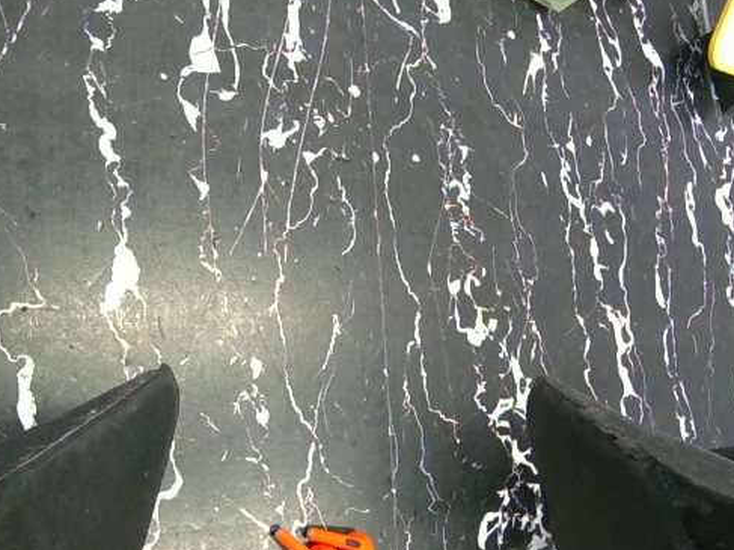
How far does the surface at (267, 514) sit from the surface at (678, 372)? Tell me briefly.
Looks like 32.8 cm.

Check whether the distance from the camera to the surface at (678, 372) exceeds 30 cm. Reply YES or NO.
YES.

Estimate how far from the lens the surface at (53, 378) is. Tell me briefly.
The surface at (53, 378) sits about 21.8 cm away.

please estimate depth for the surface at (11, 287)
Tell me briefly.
Its depth is about 21.6 cm.

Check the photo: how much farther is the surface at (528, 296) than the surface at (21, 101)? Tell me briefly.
Estimated 13.1 cm.

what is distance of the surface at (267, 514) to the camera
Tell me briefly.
Around 25.3 cm.

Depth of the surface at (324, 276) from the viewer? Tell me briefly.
Roughly 28.8 cm.

